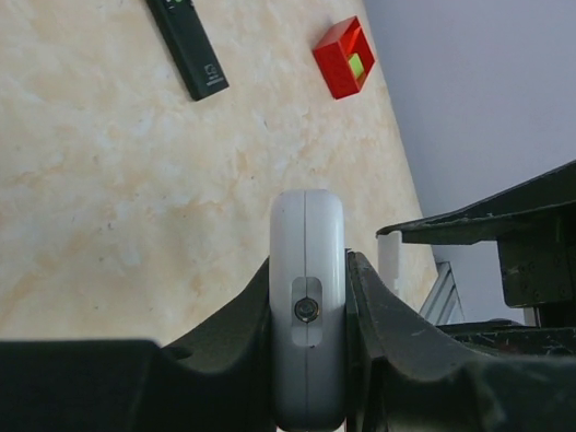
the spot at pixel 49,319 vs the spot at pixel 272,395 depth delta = 5.2 in
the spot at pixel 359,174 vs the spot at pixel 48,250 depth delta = 13.2 in
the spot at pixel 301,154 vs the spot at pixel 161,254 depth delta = 6.6 in
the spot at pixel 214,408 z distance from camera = 1.9 in
